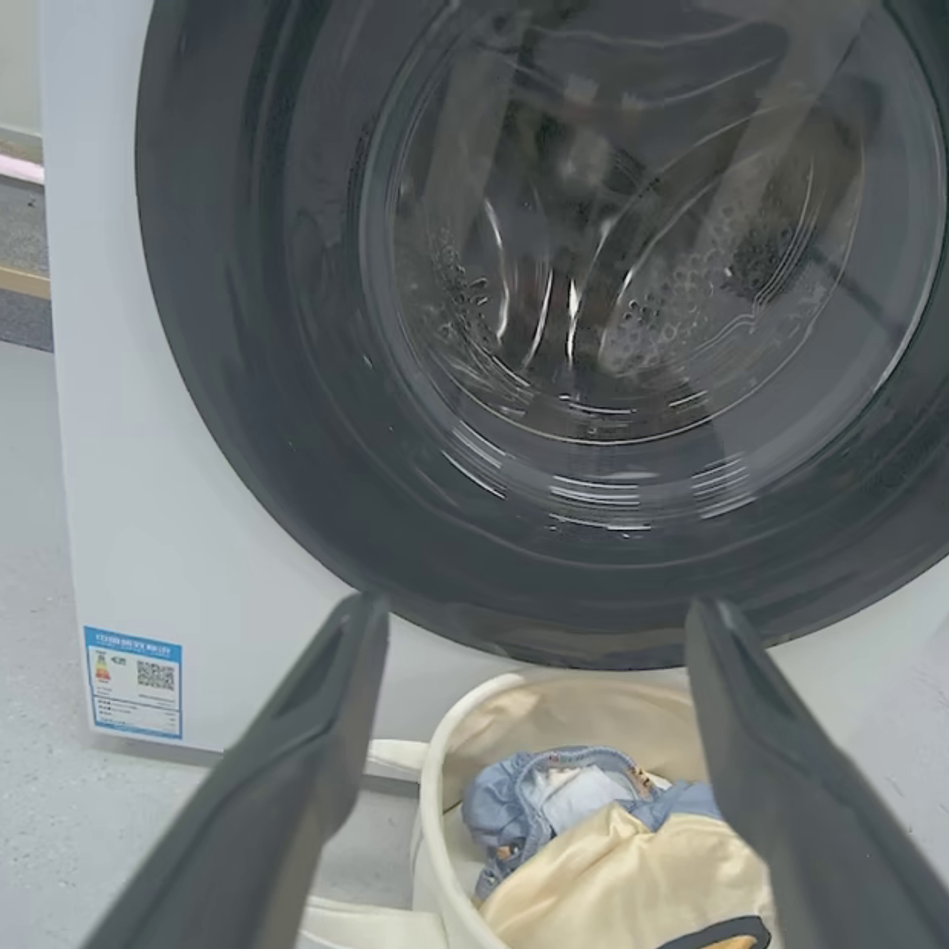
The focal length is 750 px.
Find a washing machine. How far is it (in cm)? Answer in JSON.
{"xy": [609, 308], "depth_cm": 44.4}
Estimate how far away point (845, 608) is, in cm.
47.3
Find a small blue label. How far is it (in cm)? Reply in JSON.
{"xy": [133, 668], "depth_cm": 53.7}
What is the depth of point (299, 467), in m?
0.411
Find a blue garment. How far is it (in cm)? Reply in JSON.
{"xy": [508, 821], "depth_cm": 47.3}
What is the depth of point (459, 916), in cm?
36.3
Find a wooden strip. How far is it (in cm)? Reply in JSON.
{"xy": [19, 285], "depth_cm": 103.3}
